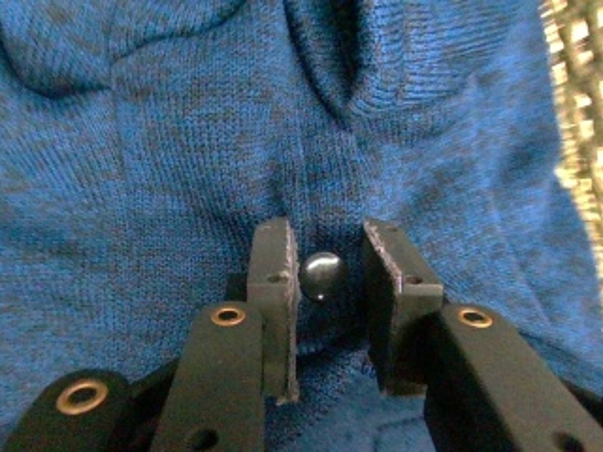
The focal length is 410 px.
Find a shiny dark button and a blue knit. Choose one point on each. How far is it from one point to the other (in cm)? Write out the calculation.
Shiny dark button: pixel (321, 277), depth ≈ 9.8 cm
Blue knit: pixel (176, 142), depth ≈ 10.1 cm
Gap in the image plane ≈ 4.9 cm
Depth gap = 10.1 - 9.8 = 0.3 cm
Straight-line distance = √(gap in the image plane² + depth gap²) = √(4.9² + 0.3²) = 4.9 cm
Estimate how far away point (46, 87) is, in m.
0.097
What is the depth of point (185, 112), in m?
0.101
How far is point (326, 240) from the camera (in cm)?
10.6
